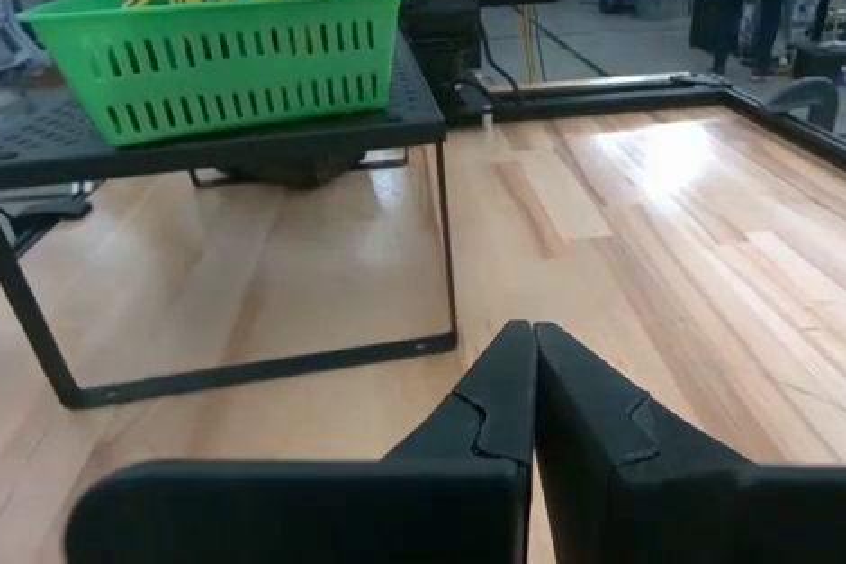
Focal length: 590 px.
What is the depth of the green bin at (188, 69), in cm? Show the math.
Actual span ~ 5.4 cm
Edges: (213, 2), (215, 130)
Span in pixels = sqrt((215 - 213)**2 + (130 - 2)**2) = 128 px
Distance = focal length * actual span / span in pixels = 590 * 5.4 / 128 = 24.9 cm
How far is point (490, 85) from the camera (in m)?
0.753
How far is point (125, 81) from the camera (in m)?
0.238
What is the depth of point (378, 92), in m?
0.281
